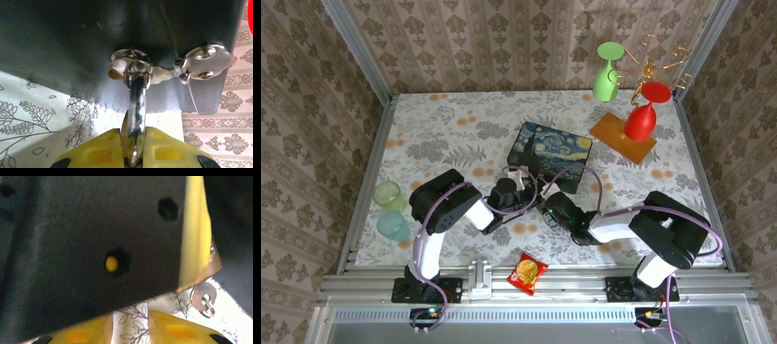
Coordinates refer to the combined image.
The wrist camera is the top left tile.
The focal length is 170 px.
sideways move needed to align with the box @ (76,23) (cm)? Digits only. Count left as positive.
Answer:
1.7
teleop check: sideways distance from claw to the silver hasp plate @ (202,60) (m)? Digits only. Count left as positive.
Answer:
-0.022
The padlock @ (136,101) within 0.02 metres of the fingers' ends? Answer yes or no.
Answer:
No.
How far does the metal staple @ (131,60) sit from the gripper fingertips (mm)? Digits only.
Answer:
54
